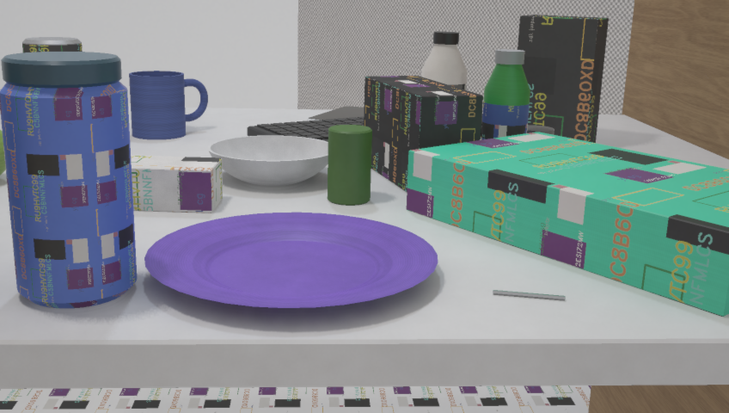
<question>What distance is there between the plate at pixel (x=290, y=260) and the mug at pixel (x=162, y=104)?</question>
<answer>49.4cm</answer>
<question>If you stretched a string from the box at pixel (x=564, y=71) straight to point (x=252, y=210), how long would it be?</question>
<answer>47.2cm</answer>
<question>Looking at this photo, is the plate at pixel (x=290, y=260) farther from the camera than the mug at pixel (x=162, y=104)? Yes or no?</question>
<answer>no</answer>
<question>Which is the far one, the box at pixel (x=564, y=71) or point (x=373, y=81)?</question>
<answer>the box at pixel (x=564, y=71)</answer>
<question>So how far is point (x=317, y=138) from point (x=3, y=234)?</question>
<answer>41.5cm</answer>
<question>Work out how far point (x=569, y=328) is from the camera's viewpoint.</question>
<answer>48.5cm</answer>
